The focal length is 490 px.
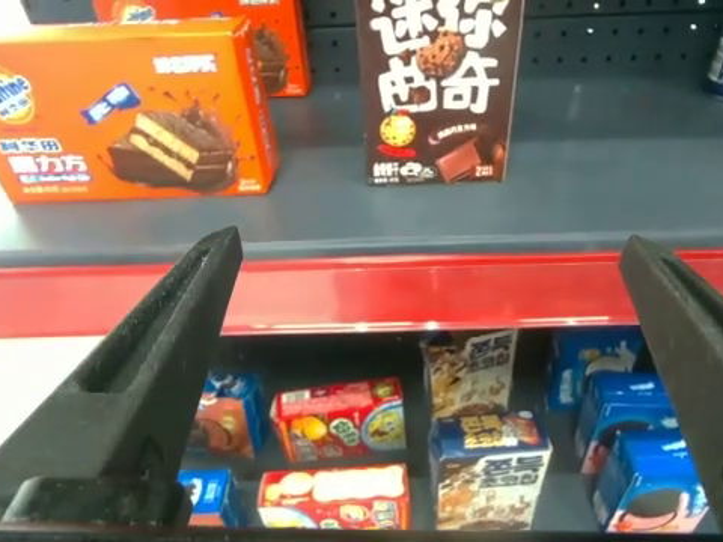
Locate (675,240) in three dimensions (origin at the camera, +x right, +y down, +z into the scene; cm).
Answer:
(17.6, -1.7, 26.3)

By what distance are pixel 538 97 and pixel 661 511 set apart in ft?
1.411

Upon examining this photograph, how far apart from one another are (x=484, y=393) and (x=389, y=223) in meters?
0.412

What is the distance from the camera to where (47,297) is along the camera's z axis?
11.49 inches

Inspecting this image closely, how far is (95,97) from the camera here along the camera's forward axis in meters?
0.294

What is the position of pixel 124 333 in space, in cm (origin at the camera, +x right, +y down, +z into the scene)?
(-4.2, 1.1, 8.9)

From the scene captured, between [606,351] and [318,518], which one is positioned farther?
[606,351]

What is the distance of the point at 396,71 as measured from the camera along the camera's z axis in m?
0.277

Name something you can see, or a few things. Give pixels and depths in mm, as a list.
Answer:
- brown box (436, 91): 282 mm
- orange box (113, 112): 299 mm

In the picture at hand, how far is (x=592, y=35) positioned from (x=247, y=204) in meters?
0.385

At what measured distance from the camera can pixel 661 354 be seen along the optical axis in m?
0.100

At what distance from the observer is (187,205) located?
327 millimetres

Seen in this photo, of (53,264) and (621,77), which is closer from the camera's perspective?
(53,264)

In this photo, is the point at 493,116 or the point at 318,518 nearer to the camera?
the point at 493,116

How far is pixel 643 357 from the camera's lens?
1.930 feet

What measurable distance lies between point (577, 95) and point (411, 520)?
476 mm

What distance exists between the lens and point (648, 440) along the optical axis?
0.465 metres

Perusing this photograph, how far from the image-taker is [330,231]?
0.938 ft
